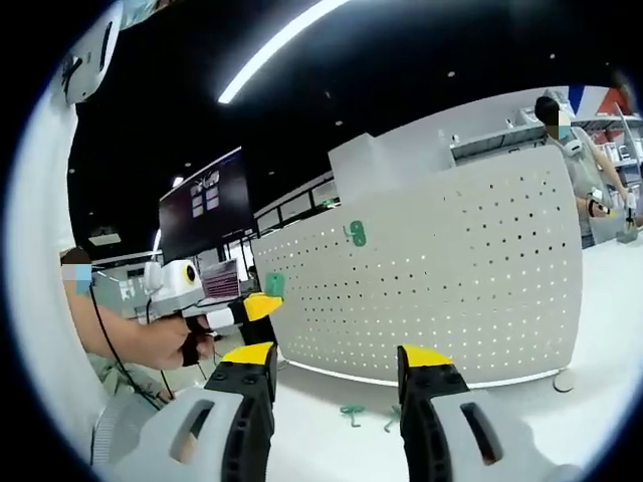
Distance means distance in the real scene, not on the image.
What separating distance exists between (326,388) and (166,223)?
0.988 meters

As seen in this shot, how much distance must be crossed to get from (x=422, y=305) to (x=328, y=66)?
93.85 inches

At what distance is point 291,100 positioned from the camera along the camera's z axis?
6.752 feet

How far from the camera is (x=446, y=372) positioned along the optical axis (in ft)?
0.229

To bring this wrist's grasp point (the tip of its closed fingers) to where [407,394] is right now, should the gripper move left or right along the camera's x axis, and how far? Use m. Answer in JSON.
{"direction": "right", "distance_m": 0.019}

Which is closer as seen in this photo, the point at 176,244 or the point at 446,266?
the point at 446,266

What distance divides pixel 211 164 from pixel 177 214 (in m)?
0.291

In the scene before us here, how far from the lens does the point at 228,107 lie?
1.837 m

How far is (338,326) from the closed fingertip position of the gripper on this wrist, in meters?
0.316

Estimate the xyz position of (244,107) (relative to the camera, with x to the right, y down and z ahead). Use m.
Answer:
(-1.045, -1.635, 1.937)

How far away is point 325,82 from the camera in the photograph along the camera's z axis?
6.124 feet

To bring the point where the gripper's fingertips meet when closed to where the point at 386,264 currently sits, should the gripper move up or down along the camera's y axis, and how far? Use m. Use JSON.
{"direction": "up", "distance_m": 0.027}

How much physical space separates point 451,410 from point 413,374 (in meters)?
0.029

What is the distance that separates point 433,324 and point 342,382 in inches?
10.06

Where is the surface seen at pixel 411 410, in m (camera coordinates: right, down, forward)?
(0.030, 0.063, 0.061)

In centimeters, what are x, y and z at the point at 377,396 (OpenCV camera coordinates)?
(8.5, 29.2, 33.6)

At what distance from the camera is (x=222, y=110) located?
6.019 feet

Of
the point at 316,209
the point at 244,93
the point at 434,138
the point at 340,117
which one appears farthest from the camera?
the point at 316,209

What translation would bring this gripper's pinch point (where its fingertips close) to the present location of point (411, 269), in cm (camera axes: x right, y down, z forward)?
(11.0, -2.0, 19.0)

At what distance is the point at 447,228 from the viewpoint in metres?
0.277

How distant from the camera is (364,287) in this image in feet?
1.225

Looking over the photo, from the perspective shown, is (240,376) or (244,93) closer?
(240,376)

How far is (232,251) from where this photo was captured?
16.988 ft

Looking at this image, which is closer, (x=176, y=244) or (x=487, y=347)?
(x=487, y=347)

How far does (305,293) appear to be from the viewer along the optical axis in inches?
18.31

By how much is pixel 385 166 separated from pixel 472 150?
4.129 ft

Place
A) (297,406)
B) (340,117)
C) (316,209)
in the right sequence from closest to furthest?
1. (297,406)
2. (340,117)
3. (316,209)
